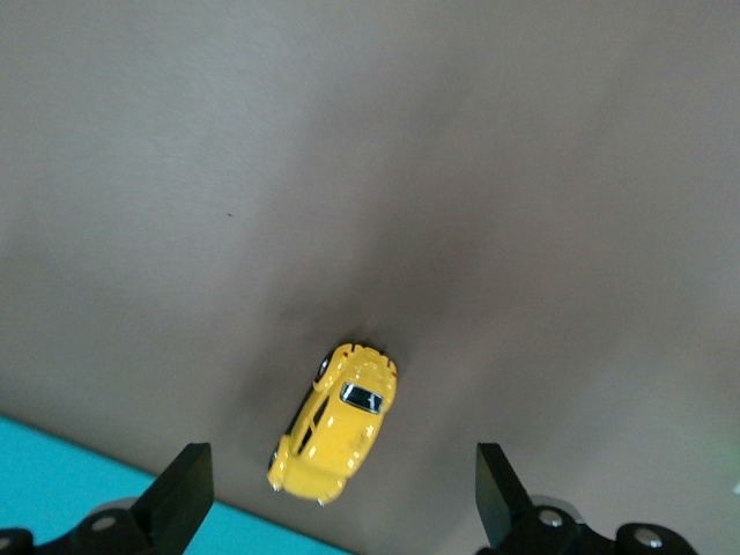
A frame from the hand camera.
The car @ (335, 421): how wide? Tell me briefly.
Probably around 5 centimeters.
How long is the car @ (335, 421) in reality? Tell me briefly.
I'd say 10 centimeters.
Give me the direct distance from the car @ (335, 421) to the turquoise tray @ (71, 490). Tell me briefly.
I get 14 centimeters.
